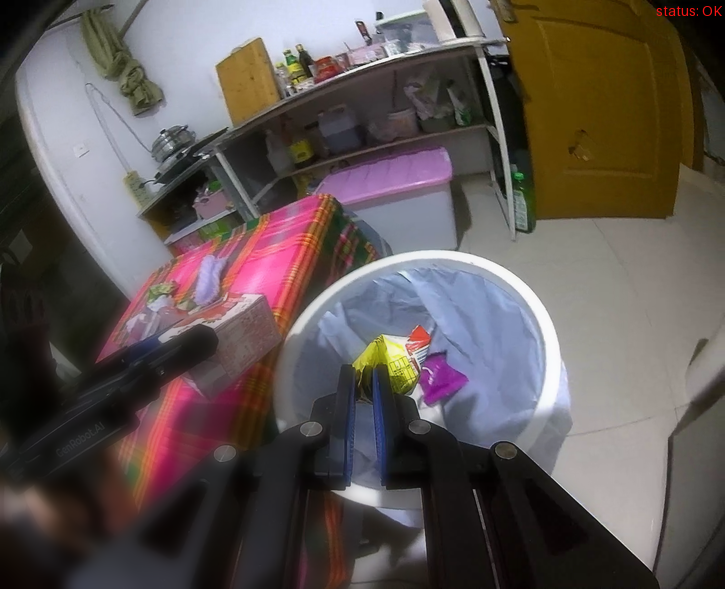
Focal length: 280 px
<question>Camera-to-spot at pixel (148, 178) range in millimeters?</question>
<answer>1167 mm</answer>
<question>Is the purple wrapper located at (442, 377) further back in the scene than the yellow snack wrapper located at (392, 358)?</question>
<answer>yes</answer>
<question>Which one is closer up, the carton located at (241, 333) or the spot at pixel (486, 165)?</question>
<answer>the carton located at (241, 333)</answer>
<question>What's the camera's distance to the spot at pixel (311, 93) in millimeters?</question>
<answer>746 mm</answer>
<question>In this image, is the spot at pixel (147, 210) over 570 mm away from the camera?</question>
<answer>yes</answer>
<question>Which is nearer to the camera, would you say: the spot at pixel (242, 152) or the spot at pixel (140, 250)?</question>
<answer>the spot at pixel (242, 152)</answer>
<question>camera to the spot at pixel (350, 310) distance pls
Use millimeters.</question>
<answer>312 mm</answer>
